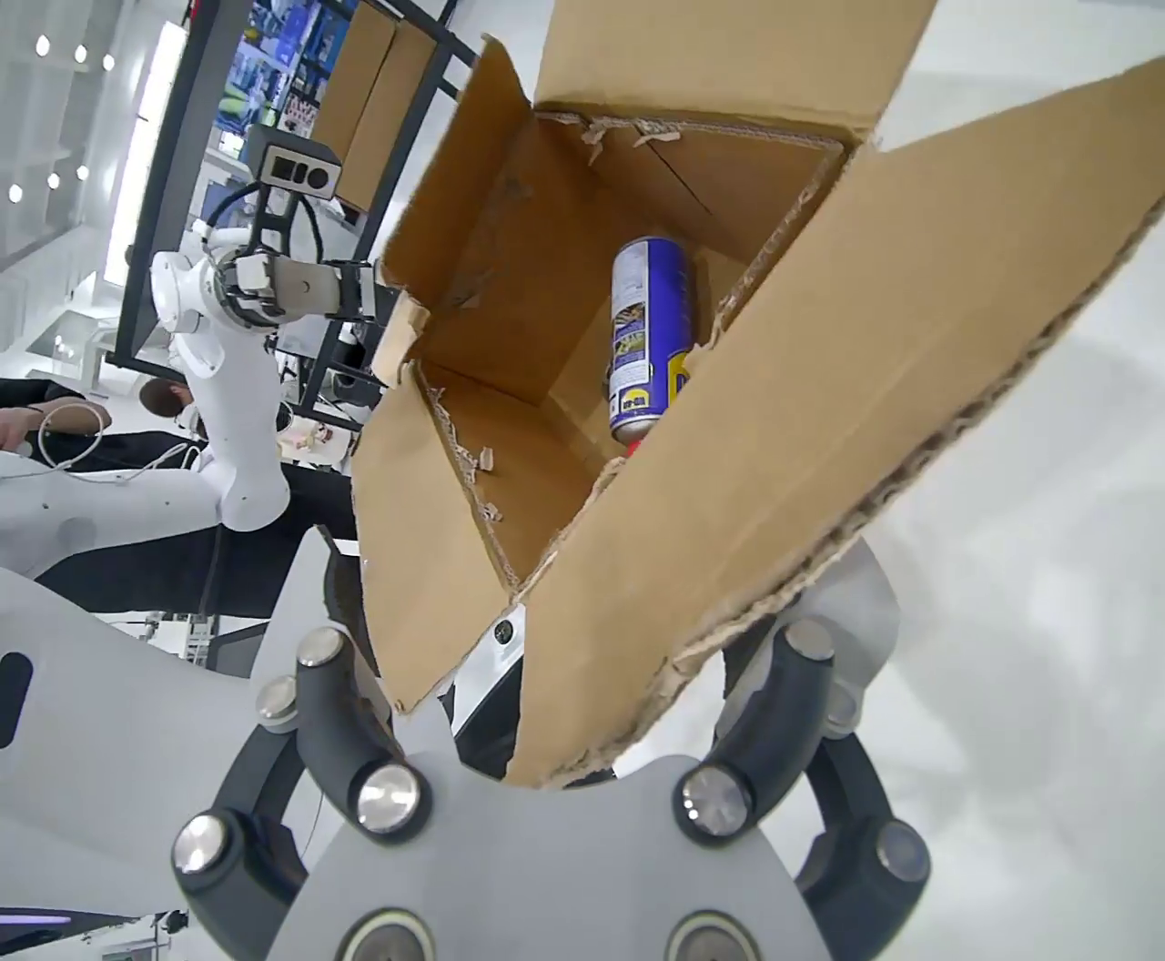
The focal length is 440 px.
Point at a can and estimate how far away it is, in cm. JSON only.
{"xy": [649, 278], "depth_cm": 33.9}
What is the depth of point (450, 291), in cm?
39.9
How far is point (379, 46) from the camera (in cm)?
69.1
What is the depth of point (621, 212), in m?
0.412
